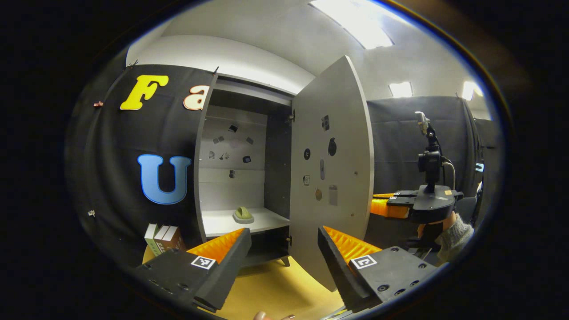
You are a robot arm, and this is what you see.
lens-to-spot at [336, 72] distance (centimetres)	33.7
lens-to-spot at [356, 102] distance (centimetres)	28.7
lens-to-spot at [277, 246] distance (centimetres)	58.7
